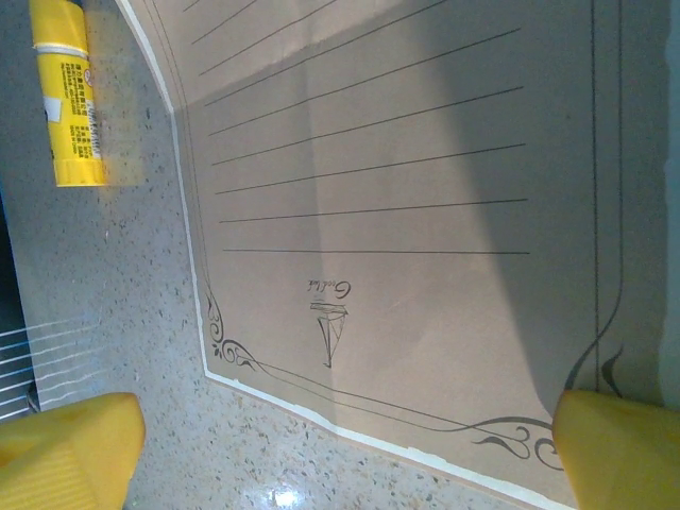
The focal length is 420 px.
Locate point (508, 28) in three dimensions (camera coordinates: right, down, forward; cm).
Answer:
(3.6, -5.0, 8.9)

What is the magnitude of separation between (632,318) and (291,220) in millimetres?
102

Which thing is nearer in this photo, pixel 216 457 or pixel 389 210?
pixel 389 210

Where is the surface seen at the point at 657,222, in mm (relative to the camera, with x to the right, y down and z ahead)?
(59, -7, 77)

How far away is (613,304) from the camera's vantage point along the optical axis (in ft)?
0.274

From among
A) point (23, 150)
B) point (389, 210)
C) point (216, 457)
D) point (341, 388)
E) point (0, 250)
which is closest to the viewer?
point (389, 210)

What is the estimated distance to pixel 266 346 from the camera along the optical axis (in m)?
0.167

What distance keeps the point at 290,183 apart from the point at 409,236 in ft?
0.165

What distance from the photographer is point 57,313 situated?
38.5cm

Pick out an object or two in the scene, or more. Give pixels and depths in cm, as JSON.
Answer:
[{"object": "yellow glue stick", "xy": [69, 96], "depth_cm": 23.0}]

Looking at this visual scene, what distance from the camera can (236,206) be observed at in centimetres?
16.6

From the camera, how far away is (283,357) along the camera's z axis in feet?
0.527

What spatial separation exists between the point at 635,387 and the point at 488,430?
37mm

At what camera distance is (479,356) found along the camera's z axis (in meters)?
0.105

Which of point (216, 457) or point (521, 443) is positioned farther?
point (216, 457)

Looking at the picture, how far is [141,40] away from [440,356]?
19.8 cm

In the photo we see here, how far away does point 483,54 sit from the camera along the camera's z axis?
0.305ft

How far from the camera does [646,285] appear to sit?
0.079m
